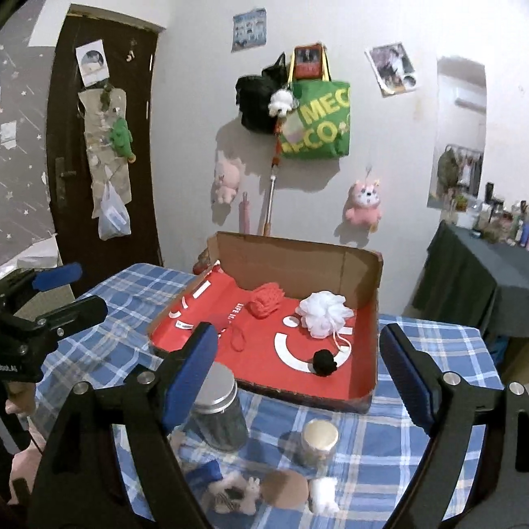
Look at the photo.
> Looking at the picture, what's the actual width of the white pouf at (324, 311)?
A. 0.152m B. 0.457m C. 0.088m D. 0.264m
C
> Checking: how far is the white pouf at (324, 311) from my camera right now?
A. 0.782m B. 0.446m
B
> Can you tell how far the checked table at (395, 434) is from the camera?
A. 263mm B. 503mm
A
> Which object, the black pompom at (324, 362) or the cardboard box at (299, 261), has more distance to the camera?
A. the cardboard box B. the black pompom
A
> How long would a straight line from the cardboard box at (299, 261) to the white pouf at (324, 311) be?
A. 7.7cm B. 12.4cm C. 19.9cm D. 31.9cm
B
